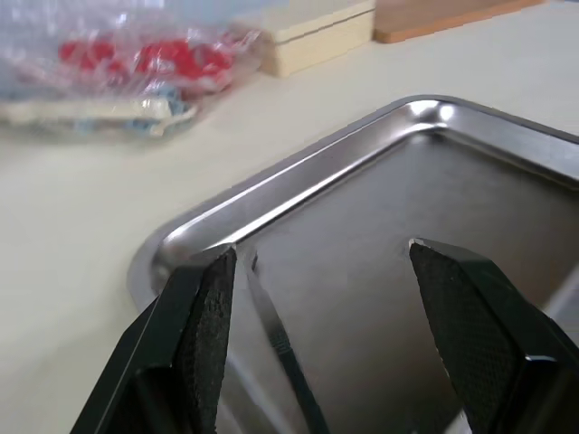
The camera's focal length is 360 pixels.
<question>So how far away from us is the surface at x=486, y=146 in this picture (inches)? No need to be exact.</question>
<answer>10 inches.</answer>
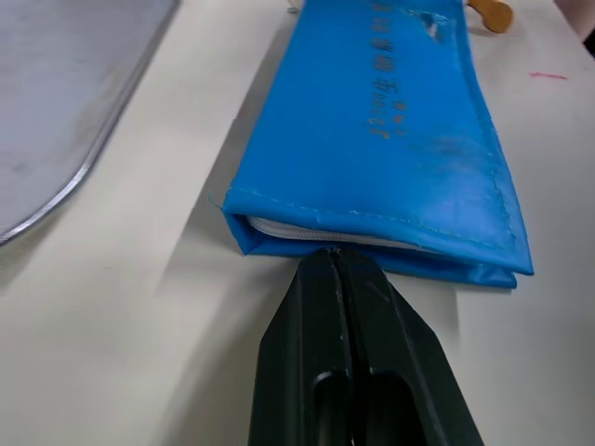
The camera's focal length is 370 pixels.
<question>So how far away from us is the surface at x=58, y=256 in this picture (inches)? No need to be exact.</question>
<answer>4 inches.</answer>
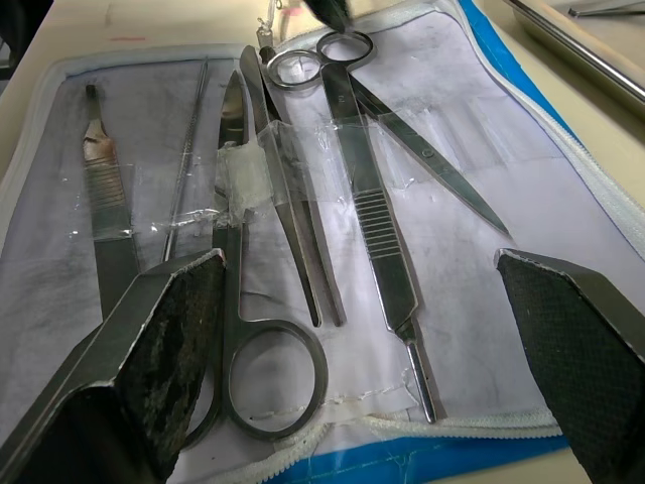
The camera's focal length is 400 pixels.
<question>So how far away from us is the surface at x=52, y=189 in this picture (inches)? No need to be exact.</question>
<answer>5 inches.</answer>
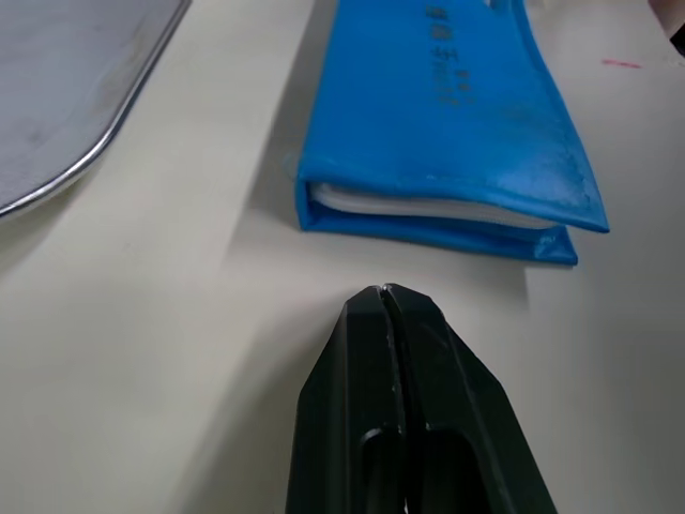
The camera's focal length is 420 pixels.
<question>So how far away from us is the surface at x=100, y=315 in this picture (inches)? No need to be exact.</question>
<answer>4 inches.</answer>
